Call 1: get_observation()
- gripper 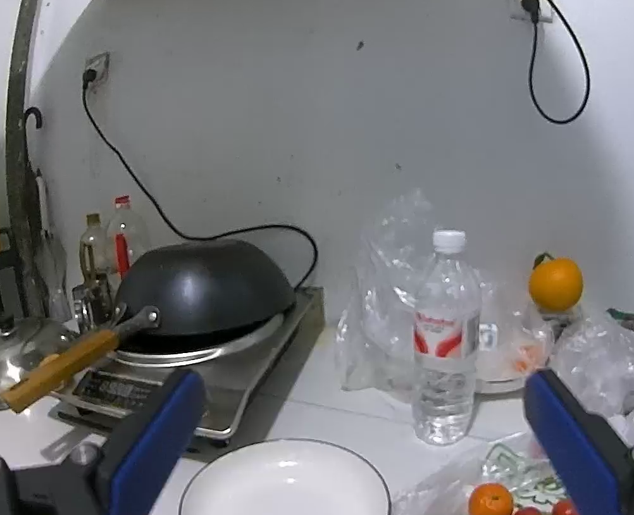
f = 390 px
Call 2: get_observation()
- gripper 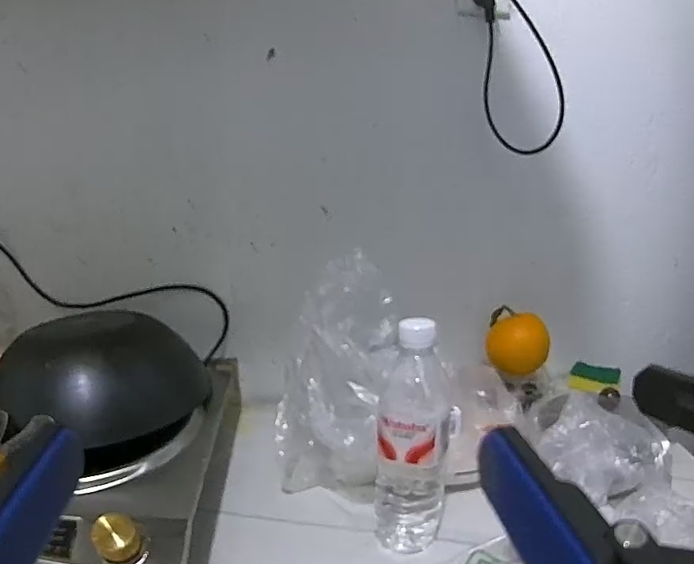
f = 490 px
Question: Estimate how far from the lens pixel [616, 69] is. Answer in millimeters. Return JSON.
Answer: {"value_mm": 682}

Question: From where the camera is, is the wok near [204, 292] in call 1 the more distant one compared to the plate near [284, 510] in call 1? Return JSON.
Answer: {"value": true}

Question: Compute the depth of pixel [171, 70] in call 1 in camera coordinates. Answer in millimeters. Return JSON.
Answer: {"value_mm": 750}

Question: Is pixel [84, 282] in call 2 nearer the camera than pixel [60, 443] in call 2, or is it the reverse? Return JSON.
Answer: {"value": "pixel [60, 443] in call 2"}

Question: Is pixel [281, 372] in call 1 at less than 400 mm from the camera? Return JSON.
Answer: {"value": false}

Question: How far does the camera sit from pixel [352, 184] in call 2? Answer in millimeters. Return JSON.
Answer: {"value_mm": 696}

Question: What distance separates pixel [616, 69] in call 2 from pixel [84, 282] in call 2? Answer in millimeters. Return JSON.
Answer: {"value_mm": 962}

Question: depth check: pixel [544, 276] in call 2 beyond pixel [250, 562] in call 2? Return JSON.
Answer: {"value": true}

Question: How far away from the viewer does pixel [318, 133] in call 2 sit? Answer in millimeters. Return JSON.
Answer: {"value_mm": 678}

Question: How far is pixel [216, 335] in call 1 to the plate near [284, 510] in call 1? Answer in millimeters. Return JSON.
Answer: {"value_mm": 253}

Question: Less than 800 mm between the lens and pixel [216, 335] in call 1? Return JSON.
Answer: {"value": true}

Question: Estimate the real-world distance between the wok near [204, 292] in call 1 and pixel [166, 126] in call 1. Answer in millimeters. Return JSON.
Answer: {"value_mm": 463}

